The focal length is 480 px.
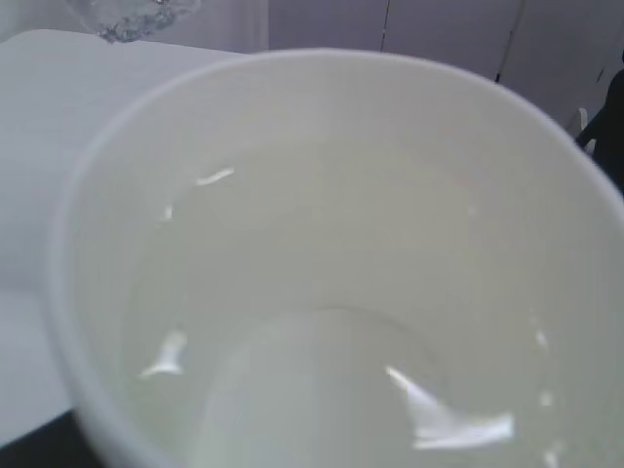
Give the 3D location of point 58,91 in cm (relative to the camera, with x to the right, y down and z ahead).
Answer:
(-24.3, -12.2, 46.4)

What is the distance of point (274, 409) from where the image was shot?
193 millimetres

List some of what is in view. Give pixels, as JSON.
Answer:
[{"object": "paper cup", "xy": [89, 293]}]

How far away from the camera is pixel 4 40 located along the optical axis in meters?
0.561

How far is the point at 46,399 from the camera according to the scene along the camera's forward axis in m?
0.230

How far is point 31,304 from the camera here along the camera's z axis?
272mm

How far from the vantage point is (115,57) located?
1.735 feet

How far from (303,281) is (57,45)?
476 mm

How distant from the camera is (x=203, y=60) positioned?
0.538m

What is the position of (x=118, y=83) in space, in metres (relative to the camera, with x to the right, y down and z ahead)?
(-0.194, -0.135, 0.483)

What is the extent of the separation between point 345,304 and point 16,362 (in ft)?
0.558

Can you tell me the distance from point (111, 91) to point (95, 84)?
0.023 meters

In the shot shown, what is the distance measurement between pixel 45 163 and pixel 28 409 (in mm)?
212

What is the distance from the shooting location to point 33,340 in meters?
0.254

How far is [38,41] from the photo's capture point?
0.549 meters
